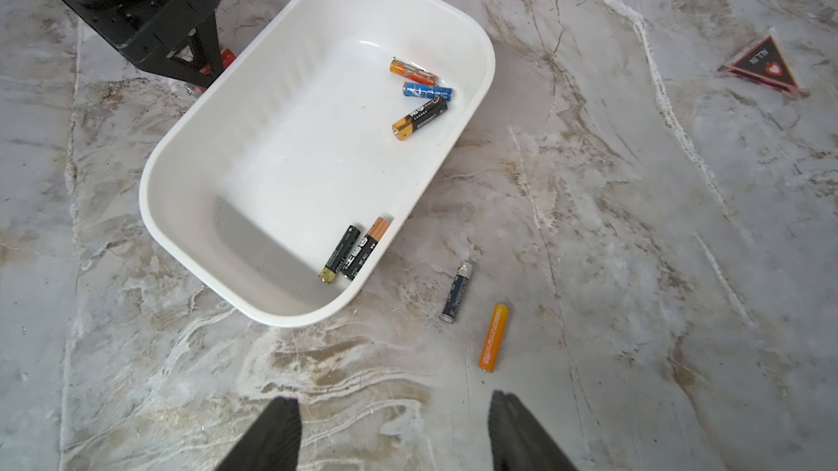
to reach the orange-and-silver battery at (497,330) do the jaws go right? yes
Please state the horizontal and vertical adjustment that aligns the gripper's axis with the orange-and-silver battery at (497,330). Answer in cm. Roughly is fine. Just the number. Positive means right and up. [7, -10]
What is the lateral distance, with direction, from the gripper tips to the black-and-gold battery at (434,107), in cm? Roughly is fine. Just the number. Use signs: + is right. 3
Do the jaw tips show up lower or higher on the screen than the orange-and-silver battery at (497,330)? lower
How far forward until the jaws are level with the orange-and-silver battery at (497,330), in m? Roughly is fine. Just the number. 0.13
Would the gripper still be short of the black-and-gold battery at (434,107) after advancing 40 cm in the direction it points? no
